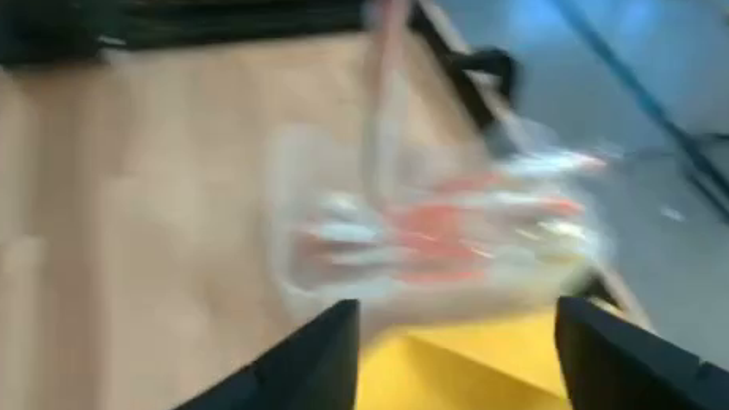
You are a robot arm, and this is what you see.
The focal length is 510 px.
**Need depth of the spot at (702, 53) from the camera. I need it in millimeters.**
Looks like 2299 millimeters.

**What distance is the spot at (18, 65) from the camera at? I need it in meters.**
I'd say 0.512 meters.

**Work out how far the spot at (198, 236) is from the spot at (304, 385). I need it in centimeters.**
34.4 centimeters

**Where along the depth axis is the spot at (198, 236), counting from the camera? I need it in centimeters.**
Estimated at 39.2 centimeters.

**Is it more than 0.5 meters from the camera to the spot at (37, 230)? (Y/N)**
N.

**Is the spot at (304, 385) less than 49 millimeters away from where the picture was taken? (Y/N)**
N.

